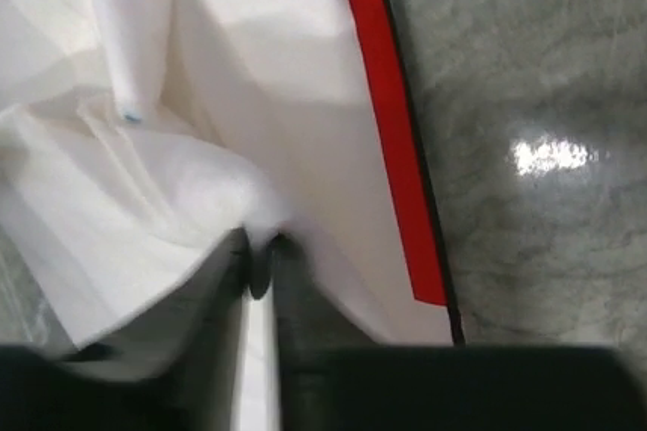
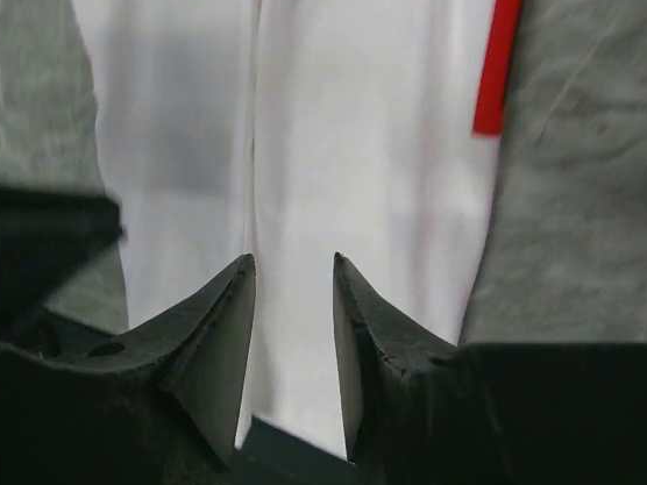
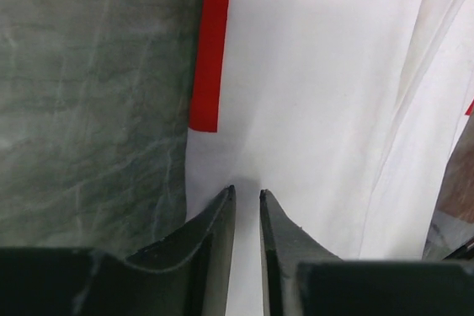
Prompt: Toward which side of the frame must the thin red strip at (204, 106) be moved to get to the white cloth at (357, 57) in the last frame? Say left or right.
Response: right

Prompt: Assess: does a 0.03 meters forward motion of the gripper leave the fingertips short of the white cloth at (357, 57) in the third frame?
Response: yes

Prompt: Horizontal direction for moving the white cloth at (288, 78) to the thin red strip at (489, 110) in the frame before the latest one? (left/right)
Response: right

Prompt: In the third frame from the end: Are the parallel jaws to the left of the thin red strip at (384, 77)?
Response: yes

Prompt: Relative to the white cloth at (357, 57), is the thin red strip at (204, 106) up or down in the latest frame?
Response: down

